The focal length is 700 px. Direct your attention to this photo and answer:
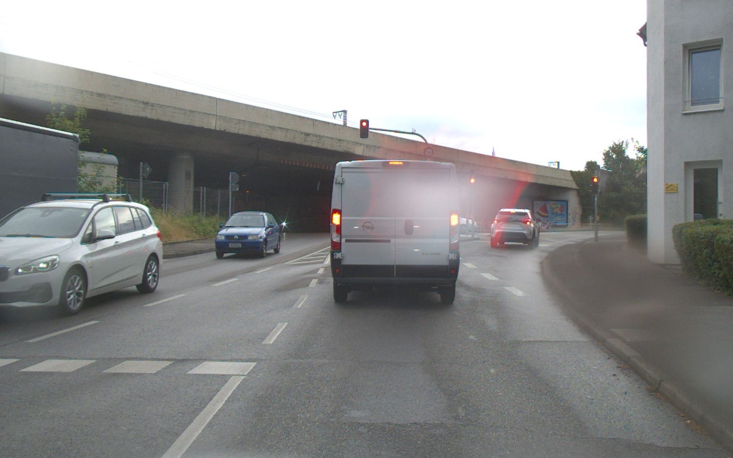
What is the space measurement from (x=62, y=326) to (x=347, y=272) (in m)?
4.02

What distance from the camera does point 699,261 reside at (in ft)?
43.6

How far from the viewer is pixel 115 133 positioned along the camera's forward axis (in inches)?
1509

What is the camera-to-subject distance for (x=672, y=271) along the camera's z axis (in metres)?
15.1

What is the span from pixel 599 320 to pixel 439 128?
32.5 m

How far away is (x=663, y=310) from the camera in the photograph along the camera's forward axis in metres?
9.45

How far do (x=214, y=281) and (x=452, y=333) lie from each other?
23.6ft

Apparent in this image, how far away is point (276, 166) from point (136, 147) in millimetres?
10862

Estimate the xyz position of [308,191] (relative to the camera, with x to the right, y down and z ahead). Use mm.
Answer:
(-6363, -3966, 77125)

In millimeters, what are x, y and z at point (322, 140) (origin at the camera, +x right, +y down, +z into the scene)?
(-2906, -5619, 46476)

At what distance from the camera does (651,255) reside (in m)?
19.4

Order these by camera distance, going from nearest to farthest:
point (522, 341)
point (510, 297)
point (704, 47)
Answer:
point (522, 341), point (510, 297), point (704, 47)

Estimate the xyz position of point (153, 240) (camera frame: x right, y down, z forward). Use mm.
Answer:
(-3886, 190, 12911)

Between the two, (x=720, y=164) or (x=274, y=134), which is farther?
(x=274, y=134)

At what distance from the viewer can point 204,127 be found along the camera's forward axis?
131 ft

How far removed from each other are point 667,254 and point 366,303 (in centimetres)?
941

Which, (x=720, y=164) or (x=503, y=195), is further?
(x=503, y=195)

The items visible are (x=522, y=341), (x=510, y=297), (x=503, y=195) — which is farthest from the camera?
(x=503, y=195)

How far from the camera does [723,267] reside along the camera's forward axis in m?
11.6

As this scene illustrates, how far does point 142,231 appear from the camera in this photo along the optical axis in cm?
1246

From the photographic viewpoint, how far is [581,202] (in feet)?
254

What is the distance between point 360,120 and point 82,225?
29.0 m

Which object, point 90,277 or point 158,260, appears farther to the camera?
point 158,260
